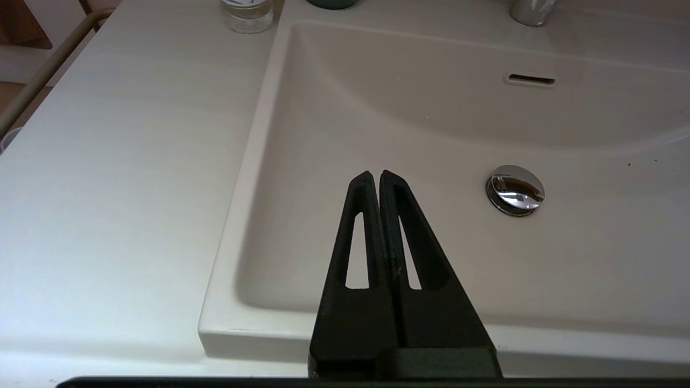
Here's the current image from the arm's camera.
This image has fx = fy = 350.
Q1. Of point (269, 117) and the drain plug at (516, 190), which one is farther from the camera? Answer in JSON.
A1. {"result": "drain plug at (516, 190)"}

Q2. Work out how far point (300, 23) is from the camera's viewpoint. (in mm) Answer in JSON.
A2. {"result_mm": 347}

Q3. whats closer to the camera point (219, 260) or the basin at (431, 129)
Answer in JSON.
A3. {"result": "point (219, 260)"}

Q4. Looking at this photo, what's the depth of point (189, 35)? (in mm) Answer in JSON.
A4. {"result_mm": 399}

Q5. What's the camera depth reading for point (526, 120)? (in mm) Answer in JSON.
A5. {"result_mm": 428}

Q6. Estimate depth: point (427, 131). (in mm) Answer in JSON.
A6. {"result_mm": 438}

